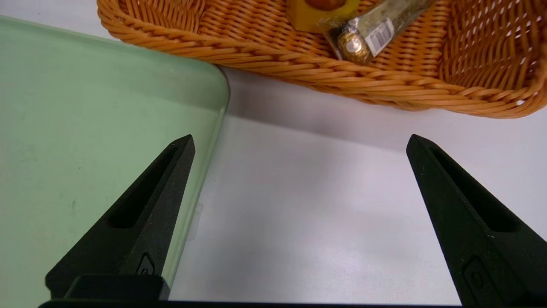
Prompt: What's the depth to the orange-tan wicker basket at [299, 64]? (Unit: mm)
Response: 170

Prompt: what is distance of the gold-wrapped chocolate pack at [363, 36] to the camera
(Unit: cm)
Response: 21.4

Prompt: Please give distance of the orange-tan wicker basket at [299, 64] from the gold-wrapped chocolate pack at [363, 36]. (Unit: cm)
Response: 7.8

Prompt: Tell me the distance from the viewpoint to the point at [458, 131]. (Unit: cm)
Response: 24.8

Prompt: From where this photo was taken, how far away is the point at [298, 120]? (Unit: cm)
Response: 25.5

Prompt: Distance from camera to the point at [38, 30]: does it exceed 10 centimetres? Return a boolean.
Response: true

